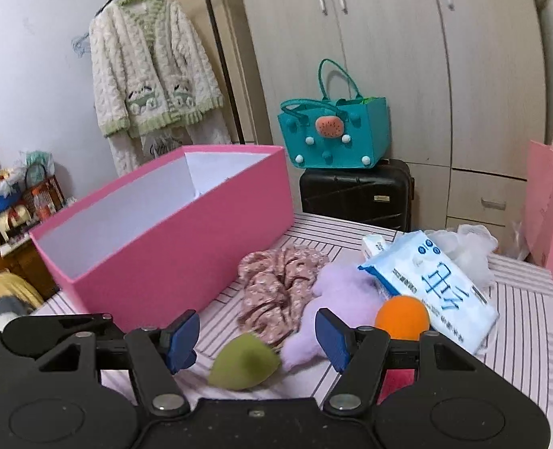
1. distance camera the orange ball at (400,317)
176 mm.
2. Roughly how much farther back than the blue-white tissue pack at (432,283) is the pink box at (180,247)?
36 mm.
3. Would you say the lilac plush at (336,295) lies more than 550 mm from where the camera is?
No.
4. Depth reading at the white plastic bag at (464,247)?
237 mm.
